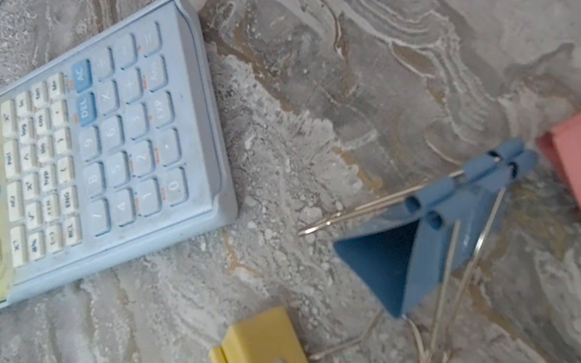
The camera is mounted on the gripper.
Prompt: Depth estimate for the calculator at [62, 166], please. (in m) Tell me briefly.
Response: The calculator at [62, 166] sits 0.166 meters from the camera.

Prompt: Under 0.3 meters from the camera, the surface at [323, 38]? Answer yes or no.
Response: yes

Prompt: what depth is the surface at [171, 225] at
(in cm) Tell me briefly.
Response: In camera coordinates, the surface at [171, 225] has a depth of 14.6 centimeters.

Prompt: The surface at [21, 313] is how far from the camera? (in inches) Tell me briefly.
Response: The surface at [21, 313] has a depth from the camera of 7.3 inches.

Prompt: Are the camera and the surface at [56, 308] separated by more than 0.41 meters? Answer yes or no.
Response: no

